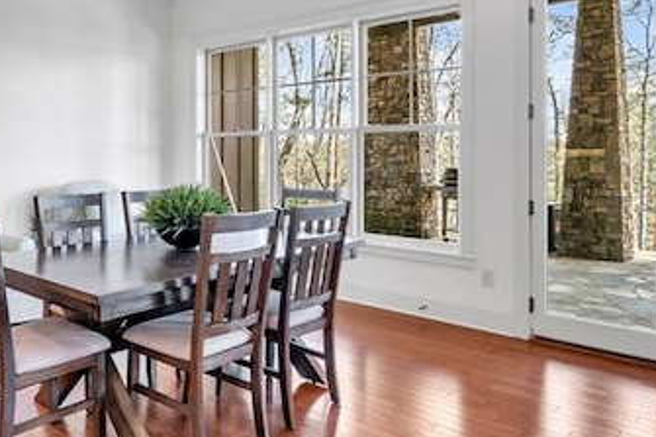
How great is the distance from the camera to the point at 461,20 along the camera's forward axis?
451cm

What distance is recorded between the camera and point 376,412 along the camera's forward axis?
3.11 m

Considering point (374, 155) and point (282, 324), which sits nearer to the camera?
point (282, 324)

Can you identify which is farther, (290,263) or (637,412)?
(637,412)

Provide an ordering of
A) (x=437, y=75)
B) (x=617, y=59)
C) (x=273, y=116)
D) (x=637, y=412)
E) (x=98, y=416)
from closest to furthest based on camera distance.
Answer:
(x=98, y=416)
(x=637, y=412)
(x=617, y=59)
(x=437, y=75)
(x=273, y=116)

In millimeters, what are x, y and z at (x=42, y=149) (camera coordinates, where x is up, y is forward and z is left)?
(614, 5160, 2603)

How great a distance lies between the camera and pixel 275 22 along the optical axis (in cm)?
547

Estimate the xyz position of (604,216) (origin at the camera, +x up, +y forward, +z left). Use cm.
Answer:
(4, 413, -167)

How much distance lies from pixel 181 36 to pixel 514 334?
4.26 m

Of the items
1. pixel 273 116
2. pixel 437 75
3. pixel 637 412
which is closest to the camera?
pixel 637 412

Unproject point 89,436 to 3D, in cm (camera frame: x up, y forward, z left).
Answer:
(-95, 266, 106)

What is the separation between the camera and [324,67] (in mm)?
5383

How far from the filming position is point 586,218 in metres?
4.19

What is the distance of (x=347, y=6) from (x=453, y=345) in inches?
108

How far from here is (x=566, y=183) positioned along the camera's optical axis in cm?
423

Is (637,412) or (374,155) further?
(374,155)

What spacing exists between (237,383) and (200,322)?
565mm

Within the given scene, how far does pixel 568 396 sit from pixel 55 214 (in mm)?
2905

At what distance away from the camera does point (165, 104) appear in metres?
6.29

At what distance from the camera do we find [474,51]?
4.45m

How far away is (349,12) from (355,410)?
10.7 ft

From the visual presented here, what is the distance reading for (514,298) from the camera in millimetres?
4448

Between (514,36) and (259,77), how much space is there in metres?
2.49
